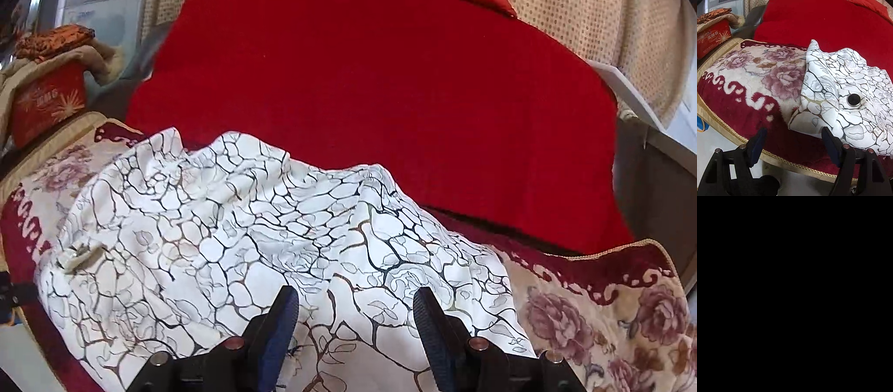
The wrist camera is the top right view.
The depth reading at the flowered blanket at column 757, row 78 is 9.5 inches.
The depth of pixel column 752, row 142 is 3.0 inches.
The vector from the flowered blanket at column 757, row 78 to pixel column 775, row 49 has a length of 9.6 inches.
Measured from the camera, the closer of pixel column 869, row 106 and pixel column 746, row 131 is pixel column 869, row 106.
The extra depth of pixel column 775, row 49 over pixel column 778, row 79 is 6.5 inches.
